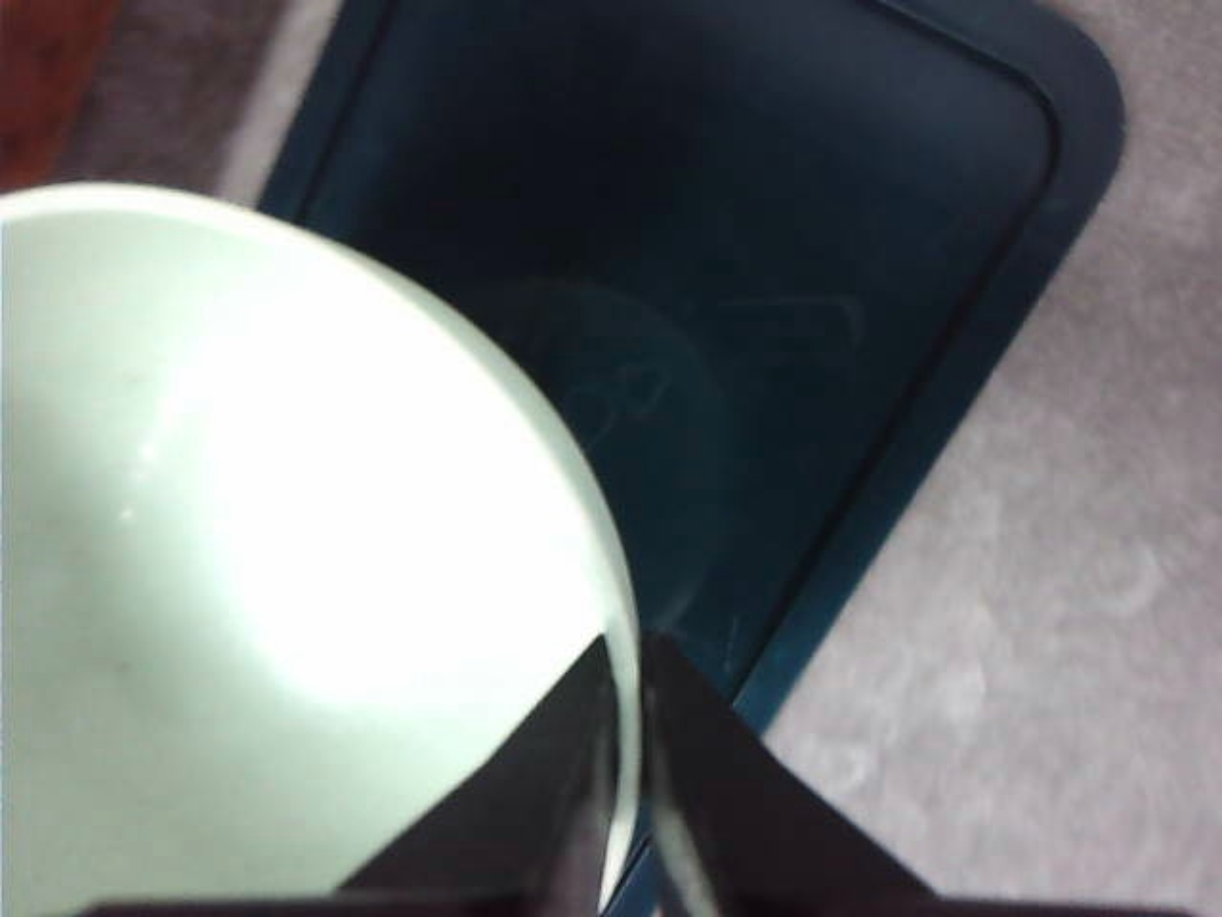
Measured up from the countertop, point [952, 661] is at 0.000 meters.
